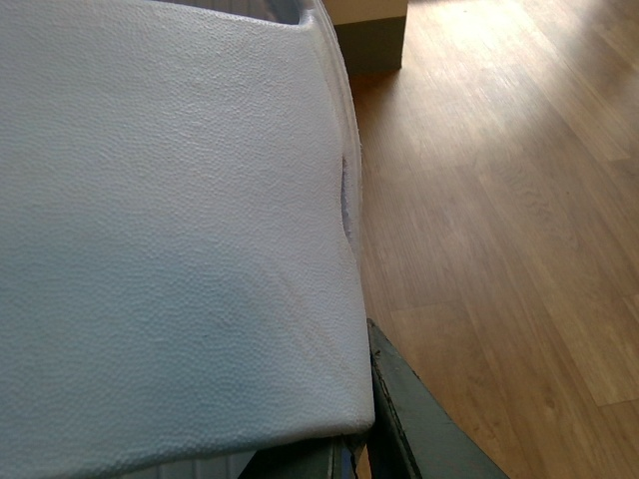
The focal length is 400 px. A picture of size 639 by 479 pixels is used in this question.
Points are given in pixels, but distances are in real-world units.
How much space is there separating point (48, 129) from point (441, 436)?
0.078 meters

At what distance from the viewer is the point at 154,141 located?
64mm

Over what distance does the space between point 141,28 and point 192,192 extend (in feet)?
0.103

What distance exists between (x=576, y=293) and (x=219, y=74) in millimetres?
637

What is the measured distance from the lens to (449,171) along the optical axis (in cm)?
71.7

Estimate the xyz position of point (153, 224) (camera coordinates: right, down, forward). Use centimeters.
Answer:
(-2.5, -0.3, 6.0)

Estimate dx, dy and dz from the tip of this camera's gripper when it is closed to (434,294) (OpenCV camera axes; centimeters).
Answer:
(15.9, 5.1, 47.5)

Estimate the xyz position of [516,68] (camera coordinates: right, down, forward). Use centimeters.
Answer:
(44.9, -40.1, 89.8)

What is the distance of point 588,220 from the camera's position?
2.114ft

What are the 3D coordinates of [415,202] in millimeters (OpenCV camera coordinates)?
(163, -72, 677)

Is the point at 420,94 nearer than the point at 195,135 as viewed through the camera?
No

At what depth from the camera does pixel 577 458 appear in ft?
1.474

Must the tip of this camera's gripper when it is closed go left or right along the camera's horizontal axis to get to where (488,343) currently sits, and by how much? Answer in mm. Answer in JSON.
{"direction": "right", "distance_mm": 218}

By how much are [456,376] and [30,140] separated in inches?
20.88

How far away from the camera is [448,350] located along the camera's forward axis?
0.527 m

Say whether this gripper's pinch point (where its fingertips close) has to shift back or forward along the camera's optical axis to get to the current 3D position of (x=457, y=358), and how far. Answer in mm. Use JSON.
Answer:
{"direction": "forward", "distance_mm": 419}

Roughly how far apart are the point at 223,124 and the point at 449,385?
20.03 inches

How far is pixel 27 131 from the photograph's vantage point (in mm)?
60

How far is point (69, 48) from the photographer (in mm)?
65

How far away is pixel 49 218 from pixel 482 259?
62.0cm

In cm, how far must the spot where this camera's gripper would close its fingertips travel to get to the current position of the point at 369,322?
1.3

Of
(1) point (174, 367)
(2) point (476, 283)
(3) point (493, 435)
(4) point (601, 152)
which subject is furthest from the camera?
(4) point (601, 152)

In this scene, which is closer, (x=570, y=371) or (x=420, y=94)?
(x=570, y=371)

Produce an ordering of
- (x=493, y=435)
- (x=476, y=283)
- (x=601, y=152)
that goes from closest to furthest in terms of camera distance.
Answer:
(x=493, y=435) < (x=476, y=283) < (x=601, y=152)

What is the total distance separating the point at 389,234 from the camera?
639mm

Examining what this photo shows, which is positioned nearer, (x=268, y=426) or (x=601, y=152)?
(x=268, y=426)

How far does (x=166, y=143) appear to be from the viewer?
0.064m
